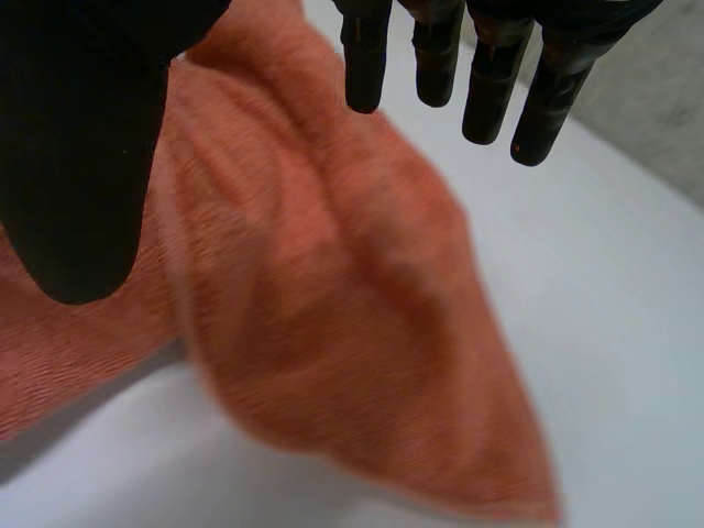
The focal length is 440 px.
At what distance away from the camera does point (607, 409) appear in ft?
0.956

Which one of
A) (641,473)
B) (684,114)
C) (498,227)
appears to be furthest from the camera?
(684,114)

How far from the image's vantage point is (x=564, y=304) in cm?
34.1

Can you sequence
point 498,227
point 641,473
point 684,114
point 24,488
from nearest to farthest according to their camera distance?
1. point 24,488
2. point 641,473
3. point 498,227
4. point 684,114

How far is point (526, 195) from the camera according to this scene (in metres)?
0.427

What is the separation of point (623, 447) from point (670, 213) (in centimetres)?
36.3

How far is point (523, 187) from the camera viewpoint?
1.424 feet

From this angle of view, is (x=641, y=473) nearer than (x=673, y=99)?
Yes

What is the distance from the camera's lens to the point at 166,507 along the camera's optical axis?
18.5 centimetres

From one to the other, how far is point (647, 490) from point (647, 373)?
0.287 ft

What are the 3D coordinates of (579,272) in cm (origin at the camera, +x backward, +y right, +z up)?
(-37.2, 19.9, -1.0)

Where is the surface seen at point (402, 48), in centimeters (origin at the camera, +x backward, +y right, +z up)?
(-58.3, 7.3, 28.6)

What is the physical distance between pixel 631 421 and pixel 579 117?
484 mm

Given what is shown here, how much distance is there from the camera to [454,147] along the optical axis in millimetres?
444

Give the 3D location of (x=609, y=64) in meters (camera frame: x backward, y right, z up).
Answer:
(-0.579, 0.353, 0.264)

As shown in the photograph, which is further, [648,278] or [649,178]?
[649,178]

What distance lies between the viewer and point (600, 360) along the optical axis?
31.5 cm

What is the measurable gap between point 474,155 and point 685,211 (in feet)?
1.020

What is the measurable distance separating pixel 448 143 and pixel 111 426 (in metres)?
0.382

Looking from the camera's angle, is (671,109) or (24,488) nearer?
(24,488)

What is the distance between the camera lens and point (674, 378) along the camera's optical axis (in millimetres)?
322

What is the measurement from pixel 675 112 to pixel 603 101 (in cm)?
8.7

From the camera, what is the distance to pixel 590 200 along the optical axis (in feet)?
1.533
